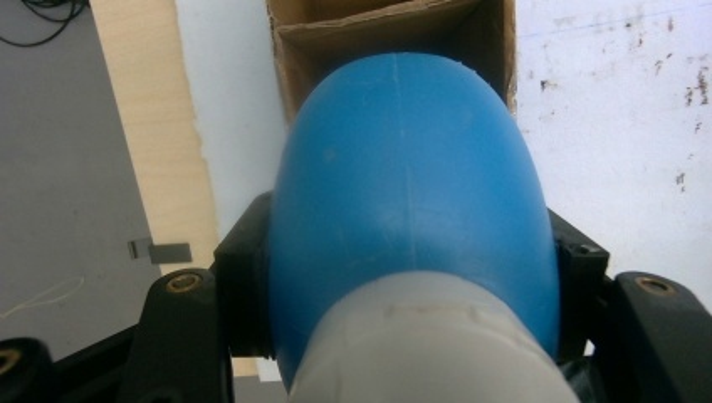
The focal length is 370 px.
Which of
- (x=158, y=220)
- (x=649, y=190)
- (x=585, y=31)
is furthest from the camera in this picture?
(x=158, y=220)

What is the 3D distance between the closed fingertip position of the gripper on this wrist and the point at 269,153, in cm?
24.8

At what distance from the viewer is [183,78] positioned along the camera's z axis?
33.7 centimetres

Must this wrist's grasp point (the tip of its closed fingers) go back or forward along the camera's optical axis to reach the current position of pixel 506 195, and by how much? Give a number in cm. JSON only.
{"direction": "back", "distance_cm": 4.2}

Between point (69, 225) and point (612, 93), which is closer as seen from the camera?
point (612, 93)

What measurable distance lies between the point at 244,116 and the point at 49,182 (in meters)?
1.067

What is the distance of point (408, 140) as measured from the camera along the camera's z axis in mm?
71

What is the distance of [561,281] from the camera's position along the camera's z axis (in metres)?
0.076

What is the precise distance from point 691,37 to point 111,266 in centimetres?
132.1

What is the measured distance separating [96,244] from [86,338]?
326 mm

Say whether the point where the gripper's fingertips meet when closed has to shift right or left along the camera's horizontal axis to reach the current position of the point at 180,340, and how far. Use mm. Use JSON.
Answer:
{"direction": "left", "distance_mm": 37}

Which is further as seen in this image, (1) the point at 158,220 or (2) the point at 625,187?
(1) the point at 158,220

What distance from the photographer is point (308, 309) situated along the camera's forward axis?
6.7cm

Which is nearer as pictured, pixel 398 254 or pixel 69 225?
pixel 398 254

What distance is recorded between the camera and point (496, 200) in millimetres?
70

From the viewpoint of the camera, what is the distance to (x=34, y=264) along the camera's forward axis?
110.7cm

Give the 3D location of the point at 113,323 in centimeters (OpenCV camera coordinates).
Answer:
(-75.9, 37.8, 112.8)

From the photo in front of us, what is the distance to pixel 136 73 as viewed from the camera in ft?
1.121

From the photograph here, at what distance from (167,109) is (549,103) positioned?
346mm

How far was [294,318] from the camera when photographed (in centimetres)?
7.0

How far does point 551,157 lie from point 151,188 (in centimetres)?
37.8

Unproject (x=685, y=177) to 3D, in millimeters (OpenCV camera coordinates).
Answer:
(283, -21, 311)

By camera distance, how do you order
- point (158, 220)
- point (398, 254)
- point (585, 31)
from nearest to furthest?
point (398, 254) < point (585, 31) < point (158, 220)

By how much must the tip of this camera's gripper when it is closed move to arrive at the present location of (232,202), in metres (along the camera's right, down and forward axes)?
(-0.129, -0.007, 0.238)

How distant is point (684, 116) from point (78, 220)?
1341 mm

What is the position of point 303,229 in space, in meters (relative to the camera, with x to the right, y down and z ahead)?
(-0.010, 0.005, 0.070)

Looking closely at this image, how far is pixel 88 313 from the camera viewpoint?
1127 mm
